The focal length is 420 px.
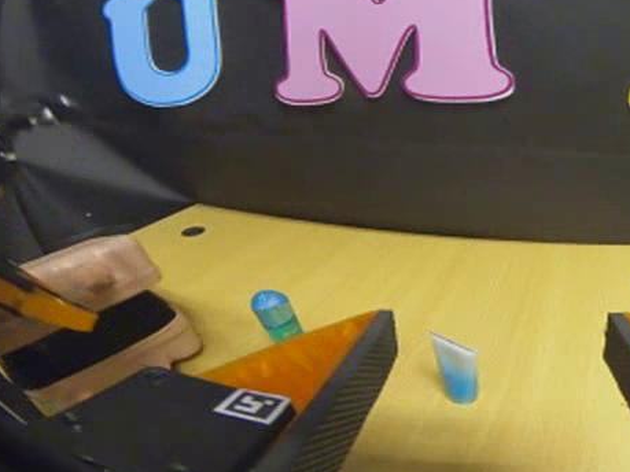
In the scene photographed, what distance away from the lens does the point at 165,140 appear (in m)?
0.877

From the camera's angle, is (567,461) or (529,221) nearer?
(567,461)

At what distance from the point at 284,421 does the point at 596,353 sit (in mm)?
437

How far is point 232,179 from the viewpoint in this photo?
2.734 feet

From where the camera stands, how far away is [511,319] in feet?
1.572

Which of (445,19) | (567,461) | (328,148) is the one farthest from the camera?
(328,148)

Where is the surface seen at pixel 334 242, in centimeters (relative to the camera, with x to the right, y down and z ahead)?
(3.5, 1.2, 75.2)

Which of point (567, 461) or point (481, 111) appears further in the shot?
point (481, 111)

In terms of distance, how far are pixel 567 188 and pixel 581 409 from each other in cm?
36.5

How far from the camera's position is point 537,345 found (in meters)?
0.423

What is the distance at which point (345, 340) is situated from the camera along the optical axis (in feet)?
0.449

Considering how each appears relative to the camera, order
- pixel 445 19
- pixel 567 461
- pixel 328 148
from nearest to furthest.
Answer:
1. pixel 567 461
2. pixel 445 19
3. pixel 328 148

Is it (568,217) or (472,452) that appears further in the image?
(568,217)

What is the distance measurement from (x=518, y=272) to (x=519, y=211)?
107mm

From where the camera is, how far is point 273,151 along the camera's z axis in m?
0.729

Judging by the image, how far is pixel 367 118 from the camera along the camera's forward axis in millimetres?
596

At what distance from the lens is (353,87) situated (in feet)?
1.877

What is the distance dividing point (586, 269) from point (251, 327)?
504mm

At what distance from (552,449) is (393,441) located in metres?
0.149

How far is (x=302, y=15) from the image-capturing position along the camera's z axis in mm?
537

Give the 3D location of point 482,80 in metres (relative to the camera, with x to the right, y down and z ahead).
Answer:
(0.208, -0.231, 0.473)

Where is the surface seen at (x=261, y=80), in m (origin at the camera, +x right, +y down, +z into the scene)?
(-0.108, -0.278, 0.645)

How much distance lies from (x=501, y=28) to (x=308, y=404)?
51.7 centimetres
